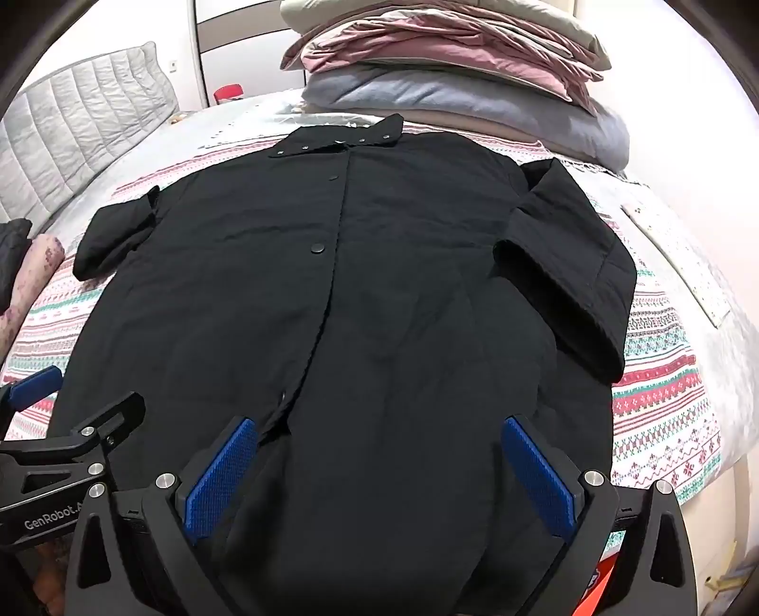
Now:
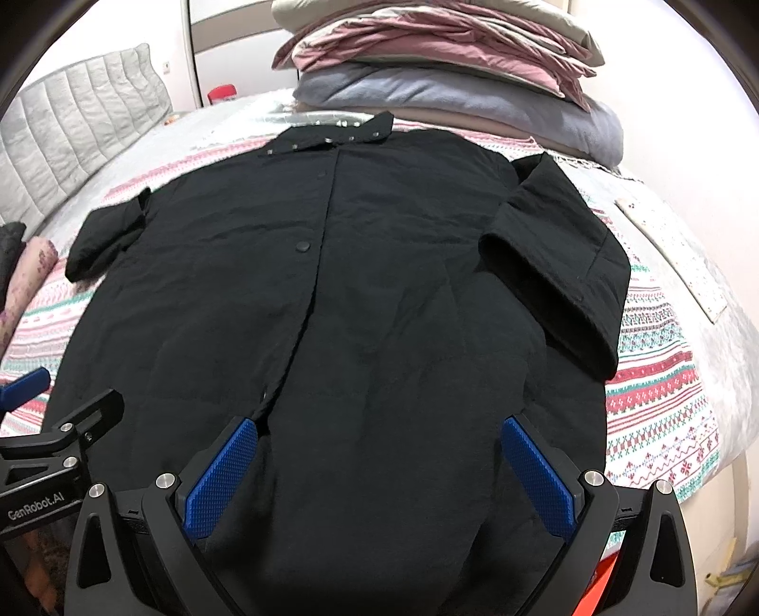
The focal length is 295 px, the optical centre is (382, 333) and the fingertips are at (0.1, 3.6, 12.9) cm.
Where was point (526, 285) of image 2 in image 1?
[539, 291]
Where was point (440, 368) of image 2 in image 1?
[456, 373]
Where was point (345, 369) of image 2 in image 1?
[360, 374]
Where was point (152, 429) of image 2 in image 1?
[162, 432]
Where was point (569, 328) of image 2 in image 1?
[578, 333]
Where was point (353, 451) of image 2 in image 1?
[370, 455]
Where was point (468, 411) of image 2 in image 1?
[484, 415]
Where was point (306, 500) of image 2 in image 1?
[323, 504]
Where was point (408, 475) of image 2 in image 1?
[425, 478]
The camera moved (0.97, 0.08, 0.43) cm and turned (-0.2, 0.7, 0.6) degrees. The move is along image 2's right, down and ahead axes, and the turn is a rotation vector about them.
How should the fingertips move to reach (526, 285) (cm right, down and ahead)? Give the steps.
In image 1: (539, 291)
Lens distortion: too large to triangulate
Estimated depth ≈ 21.4 cm
Right of the camera ≈ 11.5 cm
Down from the camera ≈ -3.9 cm
Offset = (right, down, depth) - fingertips = (11.5, -3.9, 21.4) - (0.1, 3.6, 12.9) = (11.4, -7.5, 8.5) cm
Between the fingers? no
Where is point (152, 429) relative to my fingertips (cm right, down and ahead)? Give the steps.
In image 1: (162, 432)
Lens distortion: too large to triangulate
Estimated depth ≈ 15.9 cm
Right of the camera ≈ -17.0 cm
Down from the camera ≈ 7.1 cm
Offset = (right, down, depth) - fingertips = (-17.0, 7.1, 15.9) - (0.1, 3.6, 12.9) = (-17.1, 3.5, 3.0) cm
Between the fingers? no
